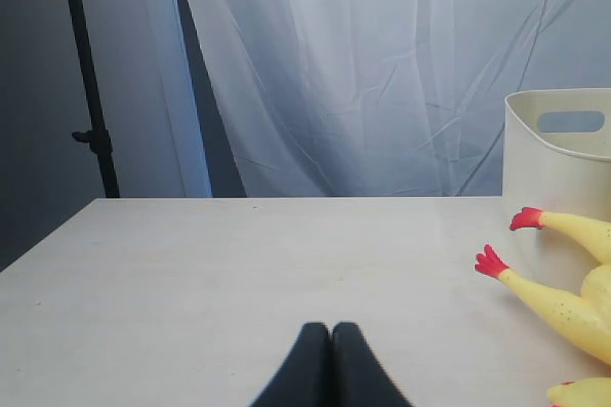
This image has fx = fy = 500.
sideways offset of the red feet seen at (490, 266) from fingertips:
right: 14.3 cm
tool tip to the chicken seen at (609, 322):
27.7 cm
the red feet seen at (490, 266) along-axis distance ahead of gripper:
30.5 cm
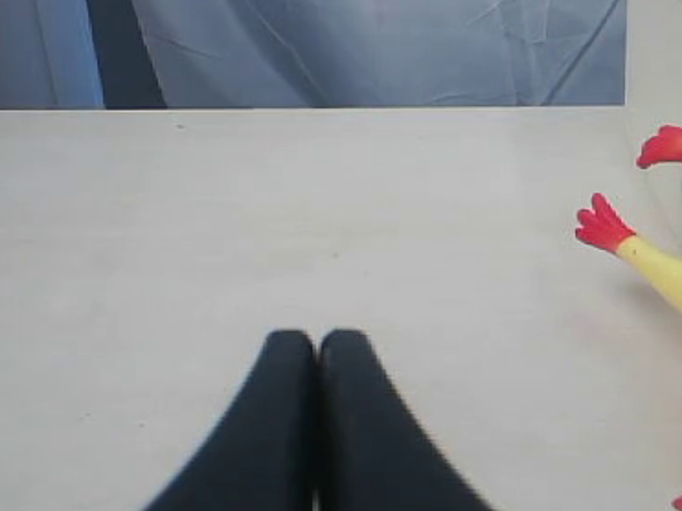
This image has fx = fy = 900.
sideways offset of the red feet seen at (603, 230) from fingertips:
right: 14.4 cm
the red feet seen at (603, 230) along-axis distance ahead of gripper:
30.8 cm
